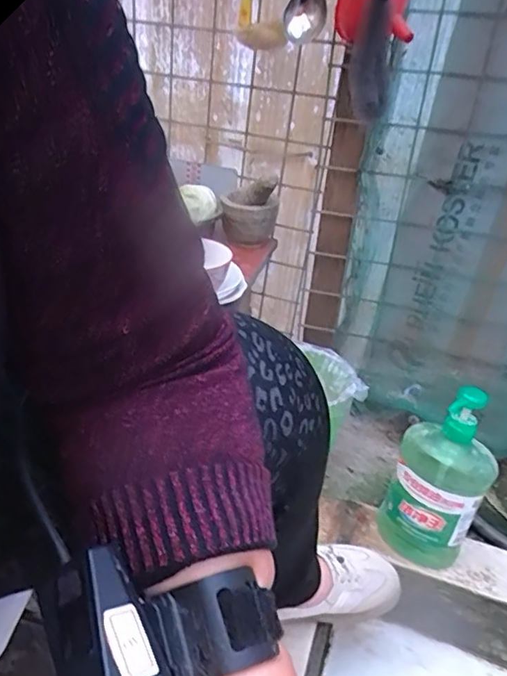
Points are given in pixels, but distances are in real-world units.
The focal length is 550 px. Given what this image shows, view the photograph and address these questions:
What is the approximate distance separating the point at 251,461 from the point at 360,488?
2.721ft

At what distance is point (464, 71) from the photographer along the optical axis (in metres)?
0.932

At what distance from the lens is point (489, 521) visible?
0.998 m

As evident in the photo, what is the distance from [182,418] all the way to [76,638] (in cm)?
9.5

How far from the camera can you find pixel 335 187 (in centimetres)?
105.3

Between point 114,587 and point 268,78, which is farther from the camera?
point 268,78

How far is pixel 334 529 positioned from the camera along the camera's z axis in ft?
2.638

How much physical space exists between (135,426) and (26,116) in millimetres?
132

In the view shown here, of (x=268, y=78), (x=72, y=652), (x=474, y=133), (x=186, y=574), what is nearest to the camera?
(x=72, y=652)

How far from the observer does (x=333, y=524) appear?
2.658ft

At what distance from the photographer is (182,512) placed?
0.748ft

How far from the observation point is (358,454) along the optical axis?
1.108m

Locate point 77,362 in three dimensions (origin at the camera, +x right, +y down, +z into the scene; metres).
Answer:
(-0.076, 0.011, 0.233)

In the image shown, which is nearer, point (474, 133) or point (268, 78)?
point (474, 133)

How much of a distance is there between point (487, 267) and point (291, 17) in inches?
21.97

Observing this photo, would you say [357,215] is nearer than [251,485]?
No

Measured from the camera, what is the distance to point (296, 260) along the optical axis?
3.825 ft

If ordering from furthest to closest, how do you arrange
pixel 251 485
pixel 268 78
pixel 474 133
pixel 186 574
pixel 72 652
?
pixel 268 78 → pixel 474 133 → pixel 251 485 → pixel 186 574 → pixel 72 652

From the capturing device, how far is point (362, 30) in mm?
800

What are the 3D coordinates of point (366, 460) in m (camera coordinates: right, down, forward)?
(0.221, 0.244, 1.102)

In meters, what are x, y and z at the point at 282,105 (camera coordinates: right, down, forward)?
(0.051, -0.424, 1.016)

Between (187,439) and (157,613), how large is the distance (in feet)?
0.229

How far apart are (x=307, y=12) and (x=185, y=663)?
0.877 m
